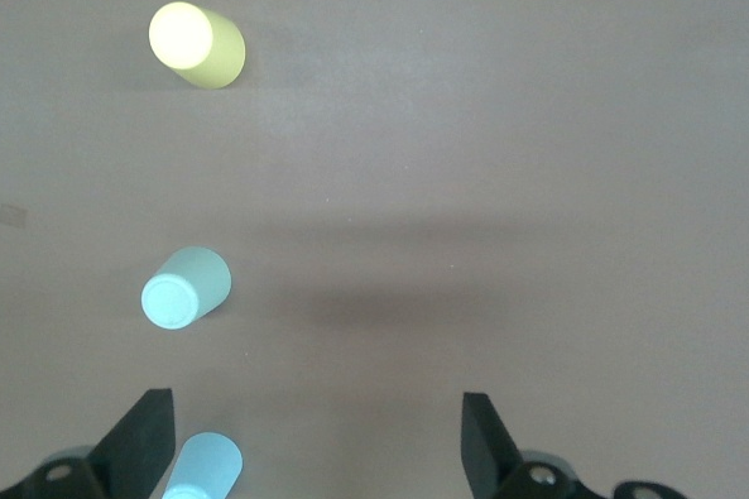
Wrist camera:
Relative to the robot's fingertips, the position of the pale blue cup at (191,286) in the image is higher.
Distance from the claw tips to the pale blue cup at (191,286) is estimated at 33.6cm.
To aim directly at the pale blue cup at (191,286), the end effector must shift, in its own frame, down.
